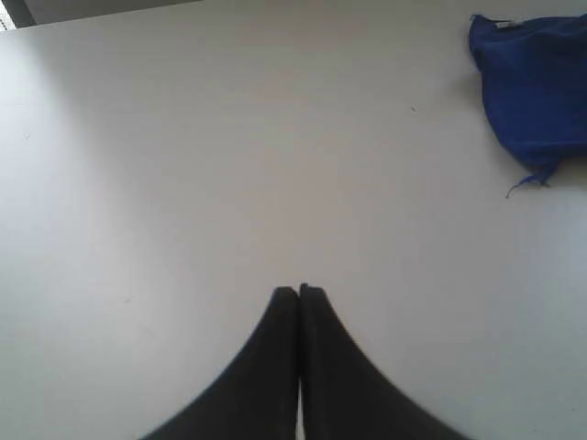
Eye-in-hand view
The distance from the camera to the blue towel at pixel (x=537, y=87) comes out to 36.2 centimetres.
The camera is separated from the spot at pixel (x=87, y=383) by 22.0 centimetres.
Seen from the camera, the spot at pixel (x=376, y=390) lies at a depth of 7.1 centimetres.
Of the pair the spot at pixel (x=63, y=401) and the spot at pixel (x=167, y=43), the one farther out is the spot at pixel (x=167, y=43).
